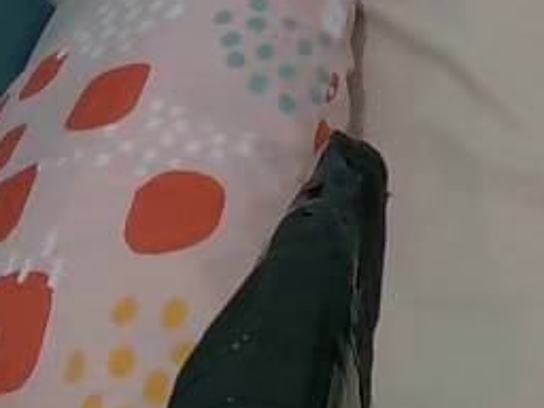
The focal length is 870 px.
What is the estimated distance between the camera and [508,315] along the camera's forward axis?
0.502 m

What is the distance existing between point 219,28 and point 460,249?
0.225 m

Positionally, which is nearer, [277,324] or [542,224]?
[277,324]

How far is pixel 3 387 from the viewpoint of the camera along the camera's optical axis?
497mm

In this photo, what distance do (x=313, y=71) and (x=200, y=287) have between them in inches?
7.85

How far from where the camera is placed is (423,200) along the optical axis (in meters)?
0.595

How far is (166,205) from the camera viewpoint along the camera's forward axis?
1.717 feet

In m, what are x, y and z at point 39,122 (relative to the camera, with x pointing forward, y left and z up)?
(0.635, 0.158, 0.058)

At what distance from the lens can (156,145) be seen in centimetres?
55.1

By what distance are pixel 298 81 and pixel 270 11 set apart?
0.064 m

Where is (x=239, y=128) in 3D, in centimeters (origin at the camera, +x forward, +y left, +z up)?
(55.7, 2.0, 4.8)

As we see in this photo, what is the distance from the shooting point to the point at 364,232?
8.9 centimetres

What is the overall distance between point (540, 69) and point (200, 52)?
0.236 metres

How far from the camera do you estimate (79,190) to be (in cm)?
54.7

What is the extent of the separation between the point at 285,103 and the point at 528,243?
0.184 meters

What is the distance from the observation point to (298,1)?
2.128 ft

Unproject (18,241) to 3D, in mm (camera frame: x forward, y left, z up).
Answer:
(549, 146, -20)

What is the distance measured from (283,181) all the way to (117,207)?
3.87 inches

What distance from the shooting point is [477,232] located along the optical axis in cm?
55.0
